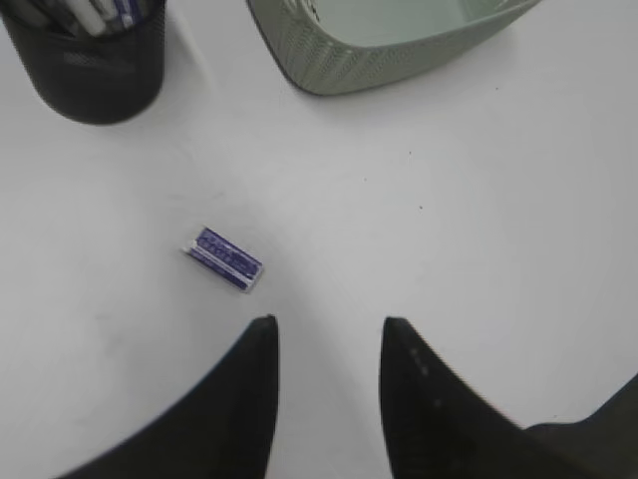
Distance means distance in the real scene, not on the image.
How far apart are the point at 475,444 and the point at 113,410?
0.837 feet

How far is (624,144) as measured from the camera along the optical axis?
1.428 ft

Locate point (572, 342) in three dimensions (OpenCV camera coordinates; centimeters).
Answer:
(19.4, 9.4, 37.8)

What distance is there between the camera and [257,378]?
89 millimetres

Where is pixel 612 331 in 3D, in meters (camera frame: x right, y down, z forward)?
(0.232, 0.089, 0.392)

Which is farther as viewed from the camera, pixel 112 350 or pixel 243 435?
pixel 112 350

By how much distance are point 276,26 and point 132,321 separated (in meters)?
0.197

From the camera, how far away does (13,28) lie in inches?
8.79

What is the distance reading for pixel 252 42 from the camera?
0.344 m

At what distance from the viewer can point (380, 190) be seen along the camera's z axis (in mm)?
351

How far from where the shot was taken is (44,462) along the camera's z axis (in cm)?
25.8

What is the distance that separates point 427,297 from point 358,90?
0.159 m

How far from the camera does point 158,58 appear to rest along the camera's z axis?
27.4cm

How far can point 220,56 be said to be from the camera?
335 mm

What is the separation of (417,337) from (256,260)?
206 mm

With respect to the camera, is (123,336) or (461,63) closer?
(123,336)

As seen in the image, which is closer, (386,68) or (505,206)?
(386,68)
